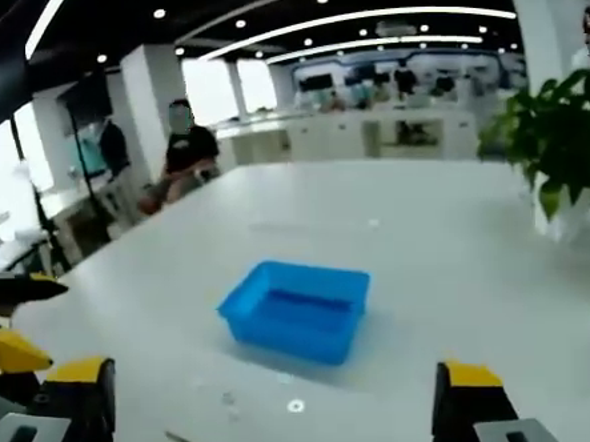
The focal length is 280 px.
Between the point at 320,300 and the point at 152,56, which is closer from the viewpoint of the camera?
the point at 320,300

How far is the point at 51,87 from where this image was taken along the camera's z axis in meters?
2.648

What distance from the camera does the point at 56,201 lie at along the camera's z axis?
1.981 meters

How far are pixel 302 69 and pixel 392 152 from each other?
3030mm

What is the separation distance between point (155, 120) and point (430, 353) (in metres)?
4.099

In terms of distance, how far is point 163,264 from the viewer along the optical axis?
0.572 m

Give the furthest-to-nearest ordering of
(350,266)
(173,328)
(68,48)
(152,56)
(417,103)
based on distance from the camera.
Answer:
(417,103), (152,56), (68,48), (350,266), (173,328)

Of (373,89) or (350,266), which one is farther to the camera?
(373,89)

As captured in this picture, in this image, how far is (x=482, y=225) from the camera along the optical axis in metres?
0.503

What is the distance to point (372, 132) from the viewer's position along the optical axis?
2938 mm

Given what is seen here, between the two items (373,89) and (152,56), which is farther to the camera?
(373,89)

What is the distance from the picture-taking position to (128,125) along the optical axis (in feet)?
12.308

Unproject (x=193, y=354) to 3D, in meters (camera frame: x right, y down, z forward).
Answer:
(-0.133, 0.180, 0.330)

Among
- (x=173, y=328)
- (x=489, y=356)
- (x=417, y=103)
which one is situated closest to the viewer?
(x=489, y=356)

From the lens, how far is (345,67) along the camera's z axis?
5.228m

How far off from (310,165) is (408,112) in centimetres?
196.5

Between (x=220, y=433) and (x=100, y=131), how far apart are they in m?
2.551

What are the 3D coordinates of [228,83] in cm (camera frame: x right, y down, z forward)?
(-135.5, -291.2, 530.4)

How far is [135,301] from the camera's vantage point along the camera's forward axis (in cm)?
45.3

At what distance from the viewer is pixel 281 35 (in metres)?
4.835

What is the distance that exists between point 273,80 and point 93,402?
6524 millimetres

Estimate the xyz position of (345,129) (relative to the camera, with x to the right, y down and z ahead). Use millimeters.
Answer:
(500, -884, 2613)

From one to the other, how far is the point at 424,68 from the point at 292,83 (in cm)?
287.2
